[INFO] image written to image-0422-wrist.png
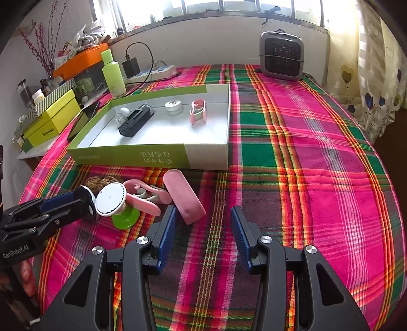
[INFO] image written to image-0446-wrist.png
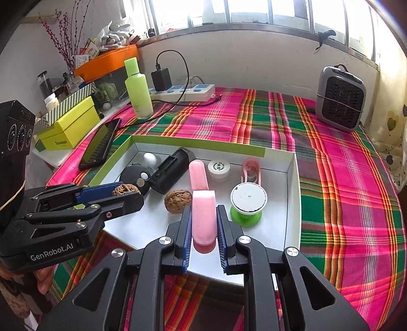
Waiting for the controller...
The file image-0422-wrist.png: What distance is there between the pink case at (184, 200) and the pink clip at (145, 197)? 4.1 cm
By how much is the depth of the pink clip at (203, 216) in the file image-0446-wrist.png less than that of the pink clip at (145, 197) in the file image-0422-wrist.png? 2.8 cm
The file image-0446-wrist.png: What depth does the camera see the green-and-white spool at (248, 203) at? 13.1 cm
